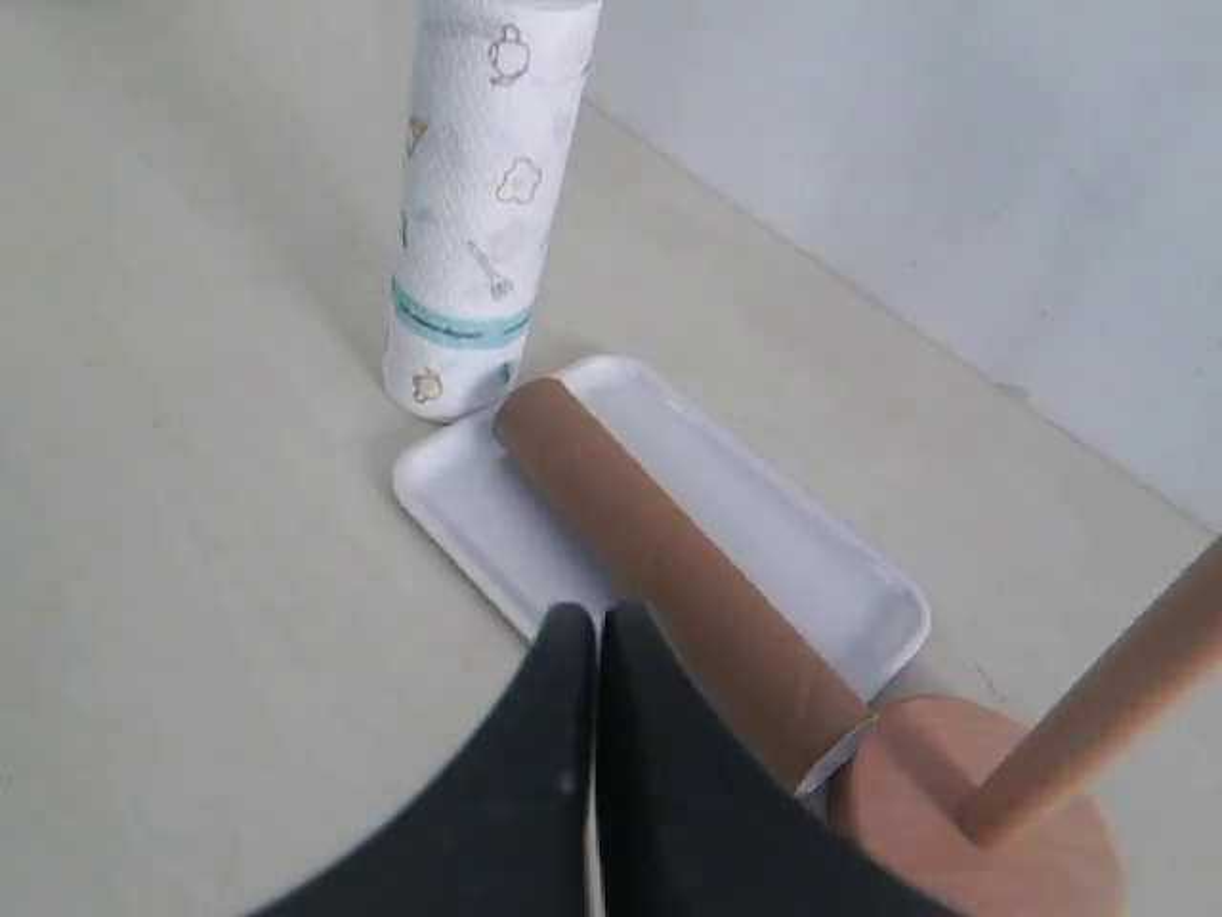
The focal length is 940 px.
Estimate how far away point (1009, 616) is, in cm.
53.8
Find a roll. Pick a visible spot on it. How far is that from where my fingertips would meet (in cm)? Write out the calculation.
Where the fingertips would meet: at (604, 668), depth ≈ 12.0 cm
Roll: at (503, 65), depth ≈ 41.9 cm
Ahead = object depth - fingertip depth = 41.9 - 12.0 = 29.9 cm
Right of the fingertips ≈ -4.6 cm
Down from the fingertips ≈ -18.8 cm
Straight-line distance = sqrt(ahead^2 + right^2 + down^2) = sqrt(29.9^2 + (-4.6)^2 + (-18.8)^2) = 35.6 cm
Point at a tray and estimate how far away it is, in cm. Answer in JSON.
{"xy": [837, 591], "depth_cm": 52.3}
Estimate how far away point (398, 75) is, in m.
0.873
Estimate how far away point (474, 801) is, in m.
0.073
